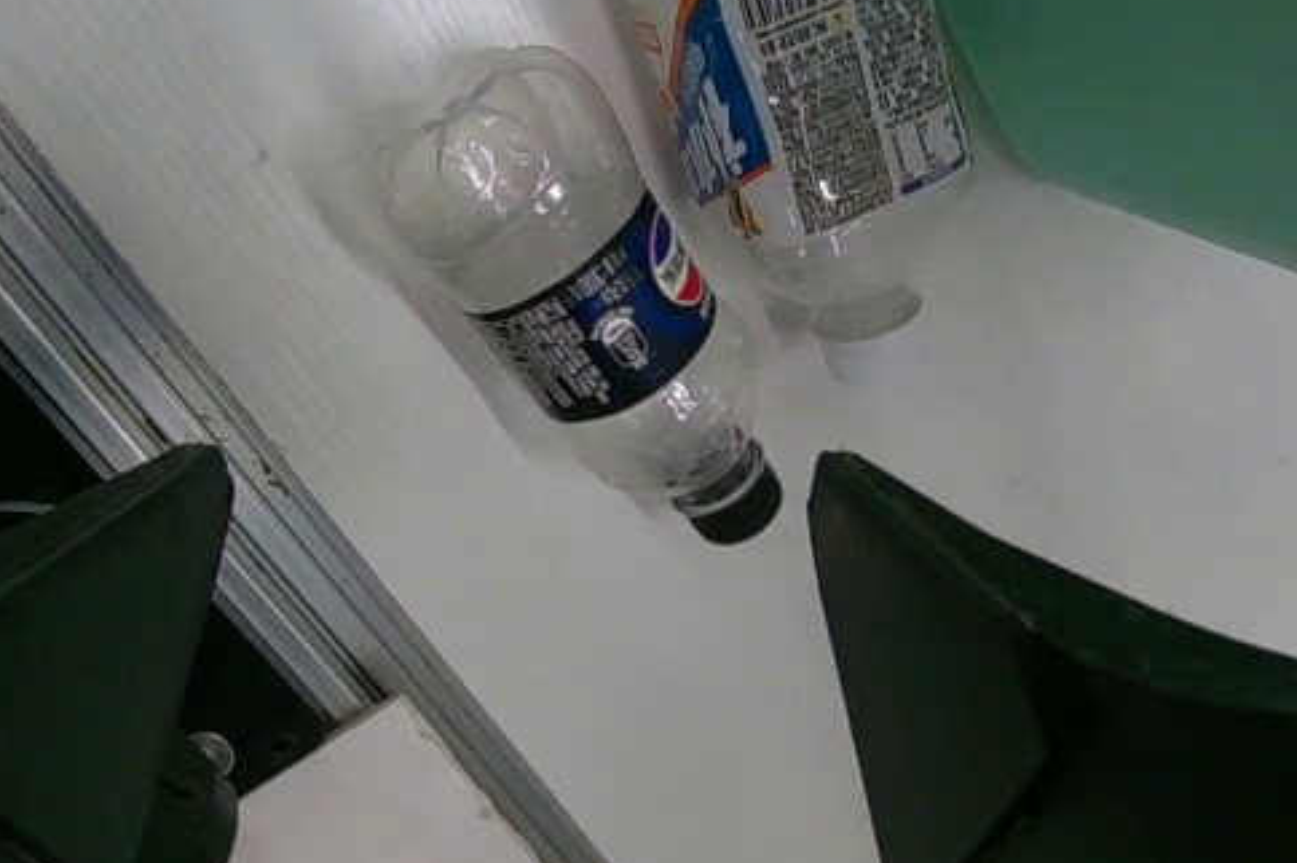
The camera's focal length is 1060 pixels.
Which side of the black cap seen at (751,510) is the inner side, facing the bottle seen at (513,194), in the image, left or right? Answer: left
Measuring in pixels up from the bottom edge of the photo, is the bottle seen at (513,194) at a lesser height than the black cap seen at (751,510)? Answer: no
